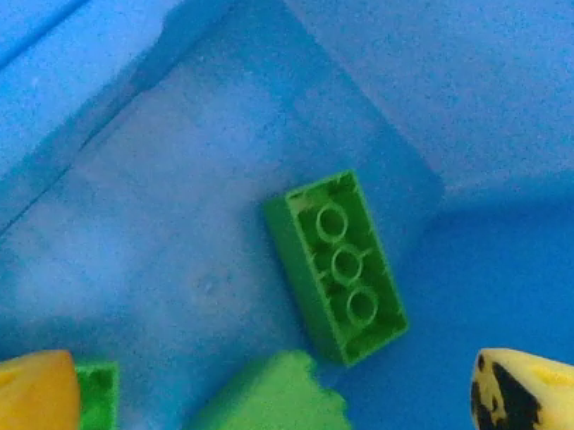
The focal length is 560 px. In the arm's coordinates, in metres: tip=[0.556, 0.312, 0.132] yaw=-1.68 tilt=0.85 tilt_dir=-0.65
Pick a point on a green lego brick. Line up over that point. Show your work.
Green lego brick: pixel (320, 222)
Going straight down, the gripper lands at: (118, 346)
Gap right in the image ≈ 0.066 m
Gap up in the image ≈ 0.042 m
Image right, in the arm's axes = (cos(yaw), sin(yaw)) = (cos(-1.68), sin(-1.68)) = (-0.109, -0.994)
Image up, in the arm's axes = (-sin(yaw), cos(yaw)) = (0.994, -0.109)
Move = gap right × image right + gap up × image up = 0.066 × (-0.109, -0.994) + 0.042 × (0.994, -0.109) = (0.035, -0.070) m
New position = tip + move = (0.556, 0.312) + (0.035, -0.070) = (0.591, 0.242) m
Distance to move = √(0.035² + (-0.070)²) = 0.078 m
Lined up already (within 0.02 m)? 0.078 ≥ 0.02, so no
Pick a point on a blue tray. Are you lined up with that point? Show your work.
Blue tray: pixel (405, 7)
Going straight down, the gripper lands at: (118, 346)
Gap right in the image ≈ 0.080 m
Gap up in the image ≈ 0.114 m
Image right, in the arm's axes = (cos(yaw), sin(yaw)) = (cos(-1.68), sin(-1.68)) = (-0.109, -0.994)
Image up, in the arm's axes = (-sin(yaw), cos(yaw)) = (0.994, -0.109)
Move = gap right × image right + gap up × image up = 0.080 × (-0.109, -0.994) + 0.114 × (0.994, -0.109) = (0.105, -0.092) m
New position = tip + move = (0.556, 0.312) + (0.105, -0.092) = (0.661, 0.220) m
Distance to move = √(0.105² + (-0.092)²) = 0.140 m
Lined up (within 0.02 m)? 0.140 ≥ 0.02, so no
